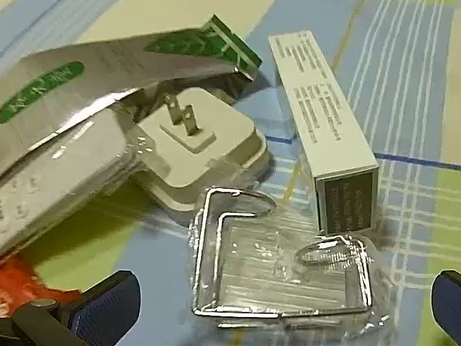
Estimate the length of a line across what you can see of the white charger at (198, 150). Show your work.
True size ≈ 6.2 cm
Opposite edges: (149, 194), (241, 113)
Size in pixels = √((241 − 149)² + (194 − 113)²) = 123 px
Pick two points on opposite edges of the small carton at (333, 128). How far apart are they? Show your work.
True size ≈ 2.6 cm
Opposite edges: (298, 139), (356, 121)
Size in pixels = √((356 − 298)² + (139 − 121)²) = 61 px
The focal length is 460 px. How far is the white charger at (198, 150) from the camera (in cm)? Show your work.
Distance = focal length × true size ÷ size in pixels = 460 × 6.2 ÷ 123 = 23.2 cm
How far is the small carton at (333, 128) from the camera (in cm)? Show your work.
Distance = focal length × true size ÷ size in pixels = 460 × 2.6 ÷ 61 = 19.6 cm
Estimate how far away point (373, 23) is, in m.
0.333
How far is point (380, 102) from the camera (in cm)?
27.6
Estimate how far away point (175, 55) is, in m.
0.269
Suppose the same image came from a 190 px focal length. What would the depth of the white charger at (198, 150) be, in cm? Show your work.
Distance = focal length × true size ÷ size in pixels = 190 × 6.2 ÷ 123 = 9.6 cm
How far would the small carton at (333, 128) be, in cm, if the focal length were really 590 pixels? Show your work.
Distance = focal length × true size ÷ size in pixels = 590 × 2.6 ÷ 61 = 25.1 cm
